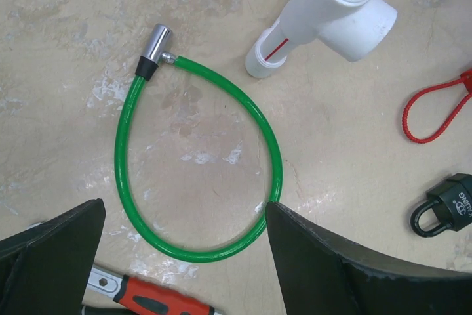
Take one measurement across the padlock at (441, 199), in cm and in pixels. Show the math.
Physical span ≈ 6.1 cm
Endpoints: (441, 182), (441, 232)
Span in pixels = 232 - 182 = 50 px
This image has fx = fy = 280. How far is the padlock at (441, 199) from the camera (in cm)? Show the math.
Distance from the camera = focal length × physical span / span in pixels = 280 × 6.1 / 50 = 34.2 cm
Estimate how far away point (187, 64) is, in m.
0.304
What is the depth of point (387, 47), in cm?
34.5
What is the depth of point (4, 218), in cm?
29.6
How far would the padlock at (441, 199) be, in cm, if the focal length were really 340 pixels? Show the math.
Distance from the camera = focal length × physical span / span in pixels = 340 × 6.1 / 50 = 41.5 cm
